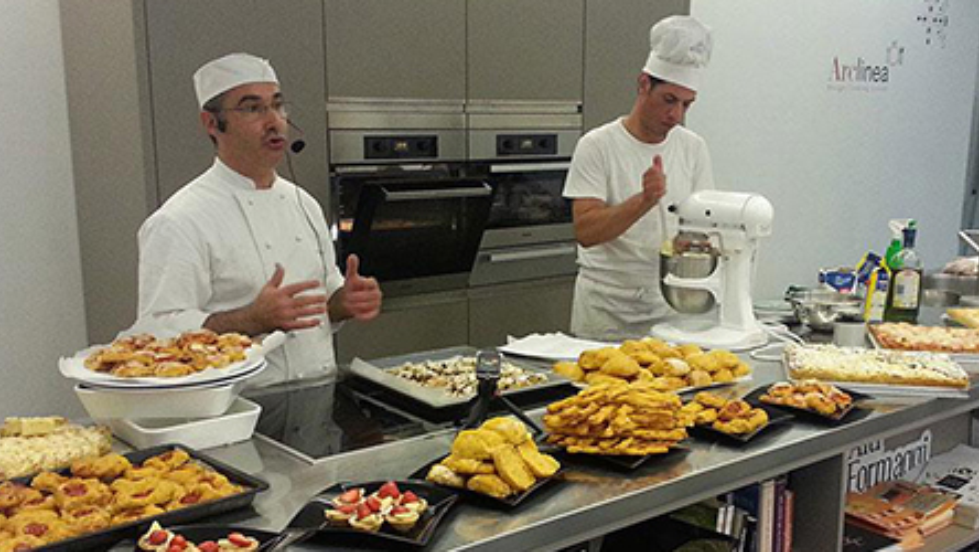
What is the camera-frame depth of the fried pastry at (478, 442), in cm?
157.6
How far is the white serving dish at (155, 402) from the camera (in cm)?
170.6
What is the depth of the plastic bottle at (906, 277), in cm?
282.3
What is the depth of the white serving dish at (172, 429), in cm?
172.8
